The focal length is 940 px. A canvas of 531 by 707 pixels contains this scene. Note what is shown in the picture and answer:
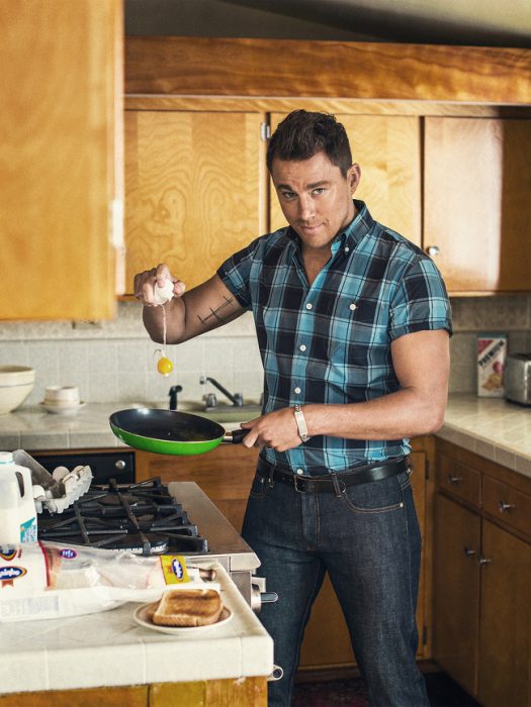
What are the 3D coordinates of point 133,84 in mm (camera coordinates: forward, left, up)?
(3289, 462, 940)

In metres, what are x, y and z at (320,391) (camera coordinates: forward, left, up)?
(2.23, -0.13, -0.09)

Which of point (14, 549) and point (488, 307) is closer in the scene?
point (14, 549)

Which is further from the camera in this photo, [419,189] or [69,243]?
[419,189]

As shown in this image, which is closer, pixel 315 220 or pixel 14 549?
pixel 14 549

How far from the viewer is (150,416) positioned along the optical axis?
7.16 feet

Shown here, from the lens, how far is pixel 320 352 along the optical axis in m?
2.23

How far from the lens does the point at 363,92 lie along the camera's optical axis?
333cm

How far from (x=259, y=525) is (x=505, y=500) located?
0.97 metres

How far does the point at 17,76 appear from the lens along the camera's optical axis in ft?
3.46

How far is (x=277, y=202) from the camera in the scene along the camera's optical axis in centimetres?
348

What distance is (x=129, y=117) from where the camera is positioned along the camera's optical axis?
3.41m

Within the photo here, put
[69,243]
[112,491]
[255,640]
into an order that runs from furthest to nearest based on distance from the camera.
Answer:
[112,491] → [255,640] → [69,243]

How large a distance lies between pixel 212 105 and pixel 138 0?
62 cm

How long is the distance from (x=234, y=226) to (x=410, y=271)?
55.6 inches

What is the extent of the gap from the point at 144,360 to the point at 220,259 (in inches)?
23.9

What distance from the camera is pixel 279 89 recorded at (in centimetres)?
331

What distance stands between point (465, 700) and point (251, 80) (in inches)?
91.1

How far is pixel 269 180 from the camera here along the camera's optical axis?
349 cm

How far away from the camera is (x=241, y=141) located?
3455 mm

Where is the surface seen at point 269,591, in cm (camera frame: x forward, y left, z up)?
(223, -1, -56)

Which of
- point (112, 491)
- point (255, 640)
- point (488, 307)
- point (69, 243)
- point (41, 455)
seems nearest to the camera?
point (69, 243)

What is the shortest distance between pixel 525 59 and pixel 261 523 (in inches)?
83.6
